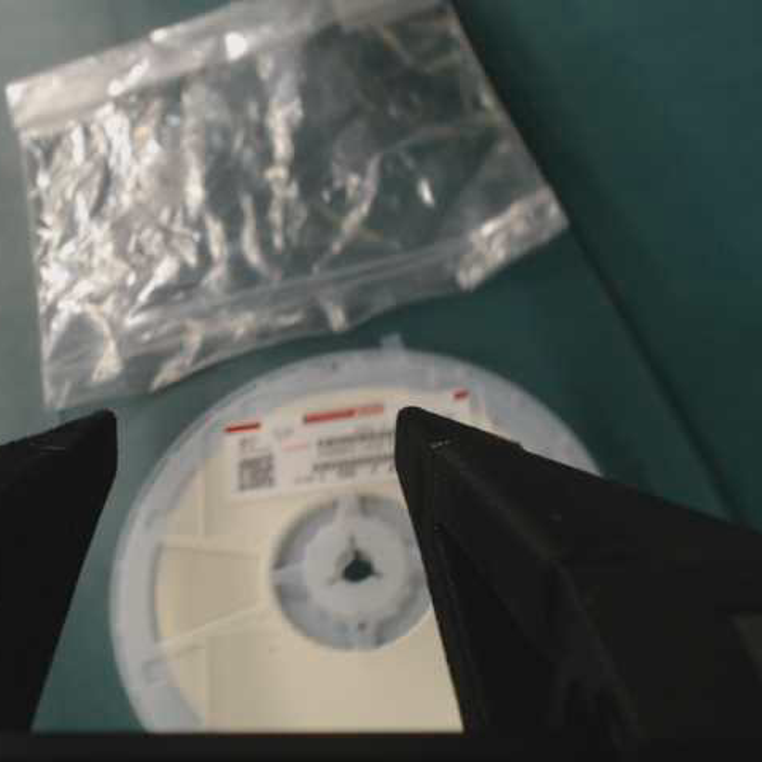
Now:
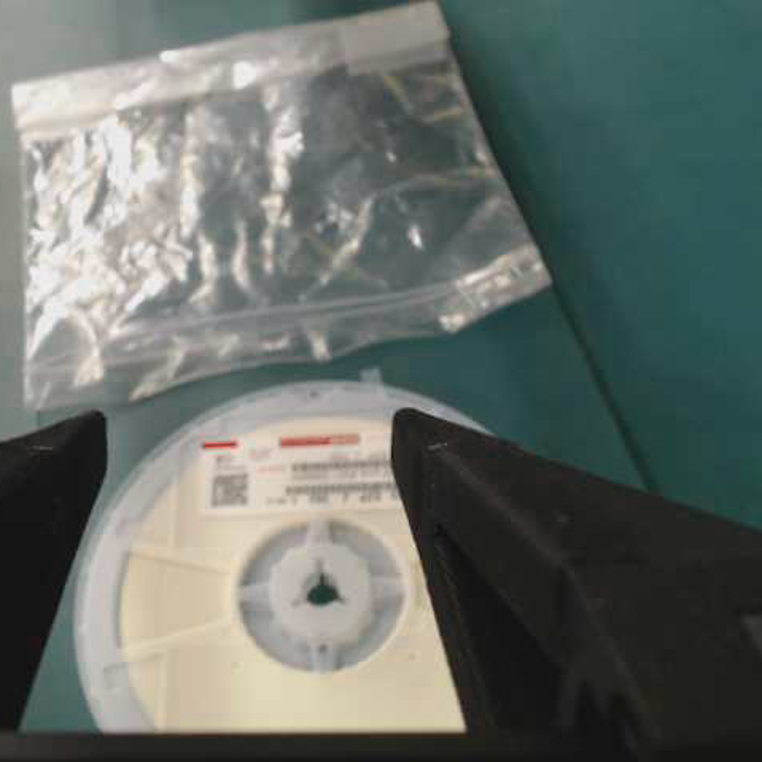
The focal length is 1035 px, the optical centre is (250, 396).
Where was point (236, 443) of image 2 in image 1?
[259, 424]
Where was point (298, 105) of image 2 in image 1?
[294, 71]
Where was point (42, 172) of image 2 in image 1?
[44, 169]
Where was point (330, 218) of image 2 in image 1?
[336, 183]
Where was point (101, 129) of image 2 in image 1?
[98, 119]
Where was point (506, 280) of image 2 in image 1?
[522, 228]
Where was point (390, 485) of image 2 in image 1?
hidden
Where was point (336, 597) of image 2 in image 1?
[372, 572]
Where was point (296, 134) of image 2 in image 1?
[295, 100]
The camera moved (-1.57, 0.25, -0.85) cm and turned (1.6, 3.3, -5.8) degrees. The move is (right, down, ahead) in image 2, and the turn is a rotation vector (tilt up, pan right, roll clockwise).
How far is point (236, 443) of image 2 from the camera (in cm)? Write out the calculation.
Same point in image 1: (259, 424)
Lens distortion: small
Corrected for the turn = (259, 424) rotated by (-1.6, -3.3, 5.8) degrees = (195, 451)
Disparity in x = 195 - 236 = -41 px
Pixels from centre = 195 - 250 = -55 px
Depth = (focal length * move right - pixels from centre * move ahead) / disparity = (1035 * (-1.57) - (-55) * (-0.85)) / (-41) = (-1624.95 - 46.75) / (-41) = -1671.7 / (-41) = 40.8 cm
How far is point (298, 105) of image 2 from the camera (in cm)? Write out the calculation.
Same point in image 1: (294, 71)
Lens distortion: small
Corrected for the turn = (294, 71) rotated by (-1.6, -3.3, 5.8) degrees = (265, 106)
Disparity in x = 265 - 298 = -33 px
Pixels from centre = 265 - 250 = 15 px
Depth = (focal length * move right - pixels from centre * move ahead) / disparity = (1035 * (-1.57) - 15 * (-0.85)) / (-33) = (-1624.95 - (-12.75)) / (-33) = -1612.2 / (-33) = 48.9 cm
